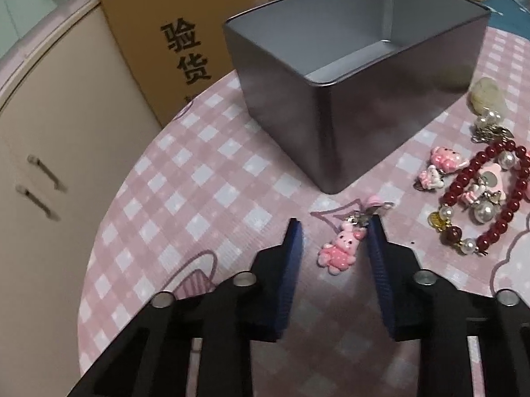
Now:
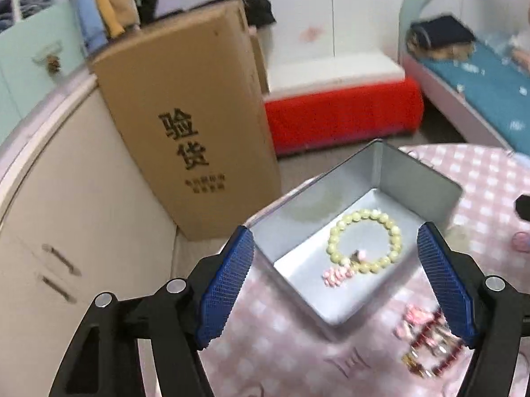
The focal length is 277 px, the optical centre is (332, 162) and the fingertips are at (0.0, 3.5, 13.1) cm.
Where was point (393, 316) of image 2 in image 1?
[414, 161]
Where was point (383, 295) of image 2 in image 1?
[399, 136]
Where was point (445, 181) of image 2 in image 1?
[466, 2]
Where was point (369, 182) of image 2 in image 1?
[378, 30]
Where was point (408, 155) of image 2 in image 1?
out of view
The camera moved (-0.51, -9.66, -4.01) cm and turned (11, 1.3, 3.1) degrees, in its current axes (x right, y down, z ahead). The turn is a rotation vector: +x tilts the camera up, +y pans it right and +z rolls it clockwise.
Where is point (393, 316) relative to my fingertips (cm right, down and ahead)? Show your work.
Match in image 1: (414, 161)
Lens distortion: too large to triangulate
Depth by eye ≈ 19.2 cm
Right of the camera ≈ 4.8 cm
Down from the camera ≈ 12.3 cm
From the fingertips = (right, down, depth) - fingertips = (4.8, 12.3, 19.2) - (0.0, 3.5, 13.1) = (4.8, 8.8, 6.1) cm
If I closed now, would that point be between the fingertips? no
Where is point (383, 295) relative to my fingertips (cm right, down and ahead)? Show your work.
Match in image 1: (399, 136)
Lens distortion: too large to triangulate
Depth by eye ≈ 19.3 cm
Right of the camera ≈ 3.9 cm
Down from the camera ≈ 10.3 cm
From the fingertips = (right, down, depth) - fingertips = (3.9, 10.3, 19.3) - (0.0, 3.5, 13.1) = (3.9, 6.8, 6.2) cm
If I closed now, would that point be between the fingertips? no
